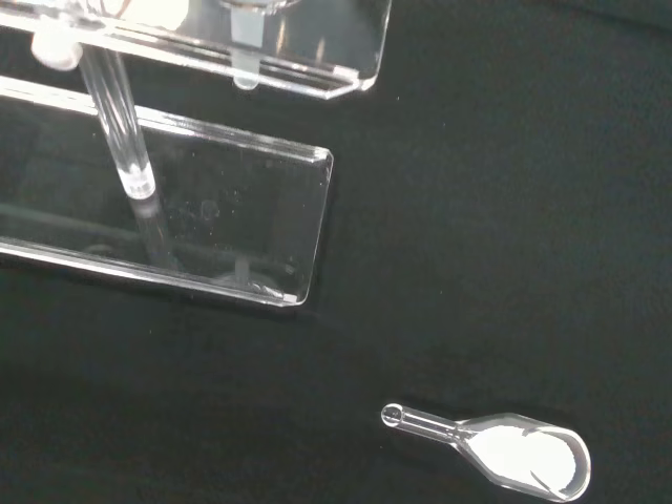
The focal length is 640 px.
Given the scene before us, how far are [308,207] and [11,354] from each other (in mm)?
168

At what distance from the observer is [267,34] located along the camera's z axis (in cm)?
17.8

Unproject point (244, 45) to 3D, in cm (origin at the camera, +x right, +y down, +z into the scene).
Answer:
(-2.6, -5.7, 17.7)

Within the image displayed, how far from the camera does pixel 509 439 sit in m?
0.329

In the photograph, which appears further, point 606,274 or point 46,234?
point 606,274

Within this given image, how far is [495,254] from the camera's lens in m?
0.372

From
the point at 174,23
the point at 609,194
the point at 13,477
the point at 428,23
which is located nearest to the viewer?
the point at 174,23

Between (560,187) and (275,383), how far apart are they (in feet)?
0.690

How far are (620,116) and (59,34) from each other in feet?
1.153

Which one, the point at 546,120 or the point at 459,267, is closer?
the point at 459,267

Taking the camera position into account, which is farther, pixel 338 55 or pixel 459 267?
pixel 459 267

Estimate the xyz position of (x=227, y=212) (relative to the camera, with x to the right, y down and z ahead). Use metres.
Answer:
(-0.062, -0.023, 0.355)

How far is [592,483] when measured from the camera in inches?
13.15

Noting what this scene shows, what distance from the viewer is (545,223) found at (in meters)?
0.385

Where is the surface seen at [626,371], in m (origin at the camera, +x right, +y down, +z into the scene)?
(0.159, 0.066, 0.359)

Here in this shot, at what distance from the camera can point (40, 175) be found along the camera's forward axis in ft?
1.141

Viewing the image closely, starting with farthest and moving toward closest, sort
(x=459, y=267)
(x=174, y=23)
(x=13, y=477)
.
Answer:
(x=459, y=267)
(x=13, y=477)
(x=174, y=23)

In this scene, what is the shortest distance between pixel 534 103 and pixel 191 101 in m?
0.216

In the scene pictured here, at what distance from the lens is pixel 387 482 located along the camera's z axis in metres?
0.319

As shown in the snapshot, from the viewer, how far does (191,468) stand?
0.307 m

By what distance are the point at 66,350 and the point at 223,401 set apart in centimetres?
8.1

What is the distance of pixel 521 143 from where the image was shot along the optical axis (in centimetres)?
40.3

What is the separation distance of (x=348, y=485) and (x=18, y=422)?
0.521ft
